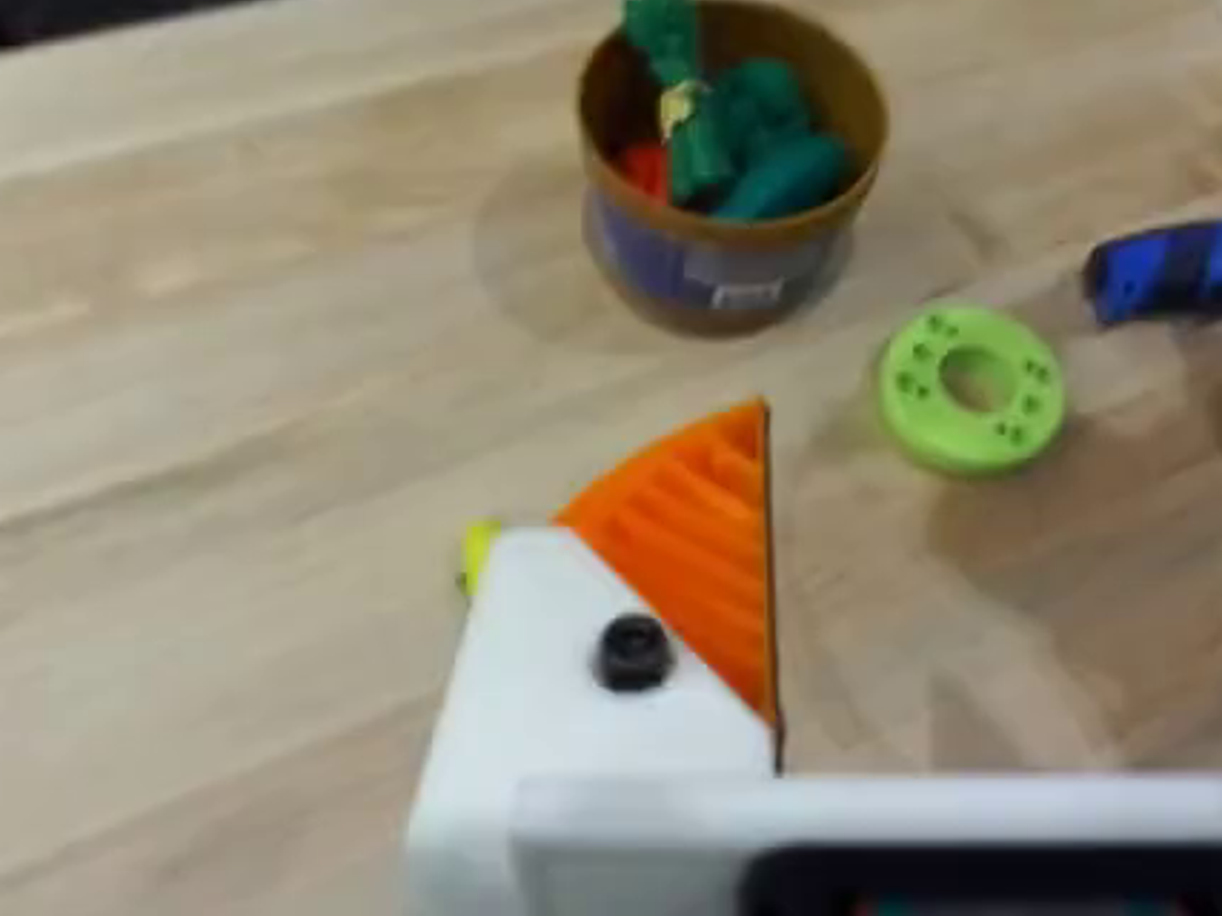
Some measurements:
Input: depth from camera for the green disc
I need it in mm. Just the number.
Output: 525
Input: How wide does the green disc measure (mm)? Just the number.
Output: 92
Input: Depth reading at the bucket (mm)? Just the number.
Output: 481
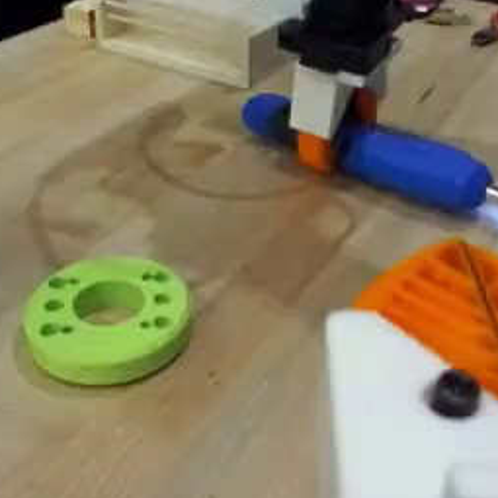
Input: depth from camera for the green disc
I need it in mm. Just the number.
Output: 404
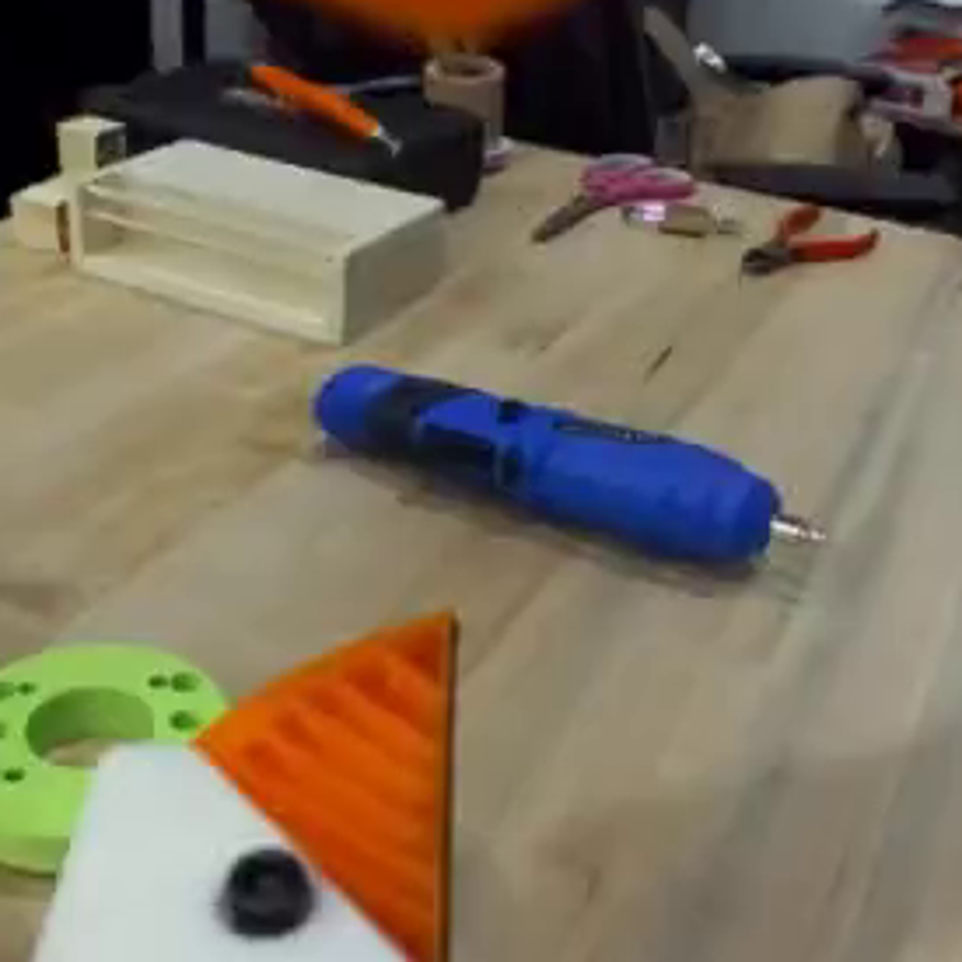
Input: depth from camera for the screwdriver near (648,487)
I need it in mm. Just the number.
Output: 504
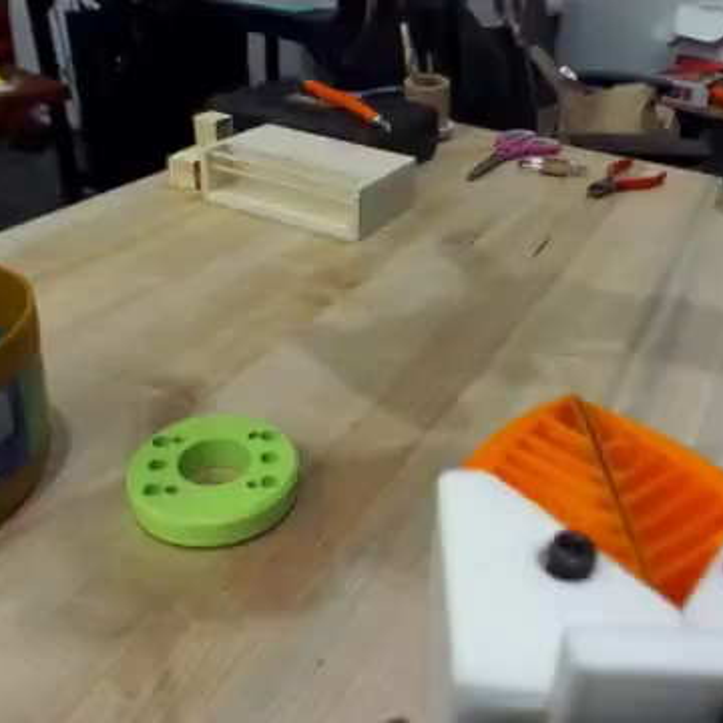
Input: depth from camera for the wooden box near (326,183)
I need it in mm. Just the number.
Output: 675
